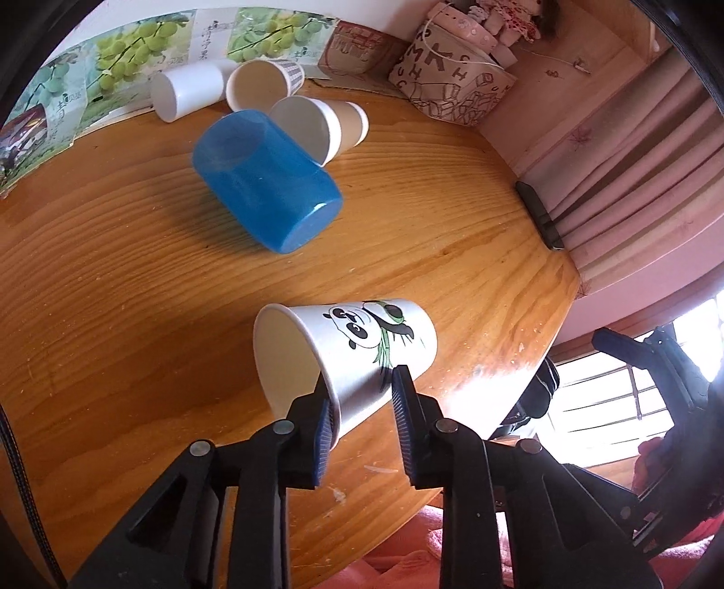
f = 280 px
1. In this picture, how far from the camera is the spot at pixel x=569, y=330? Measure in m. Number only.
0.645
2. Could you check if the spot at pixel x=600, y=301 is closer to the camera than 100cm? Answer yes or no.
yes
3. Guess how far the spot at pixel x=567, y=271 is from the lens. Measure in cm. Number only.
42.3
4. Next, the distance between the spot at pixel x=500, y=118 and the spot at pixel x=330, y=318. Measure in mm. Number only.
606
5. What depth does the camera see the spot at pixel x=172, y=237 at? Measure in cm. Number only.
16.0
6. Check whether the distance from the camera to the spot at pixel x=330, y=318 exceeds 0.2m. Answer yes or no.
no
